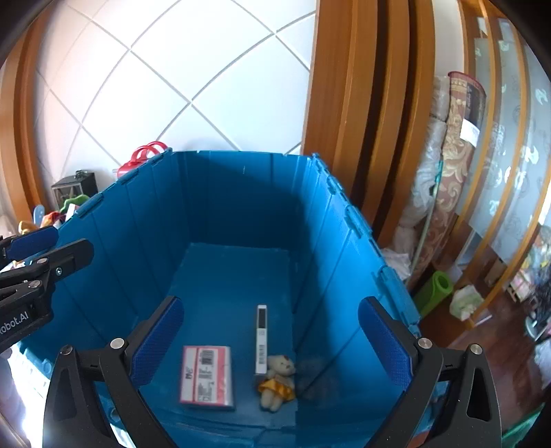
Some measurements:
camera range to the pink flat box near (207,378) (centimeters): 27.9
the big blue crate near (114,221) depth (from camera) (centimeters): 28.6
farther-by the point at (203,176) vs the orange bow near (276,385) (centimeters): 24.6
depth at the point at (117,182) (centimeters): 28.9
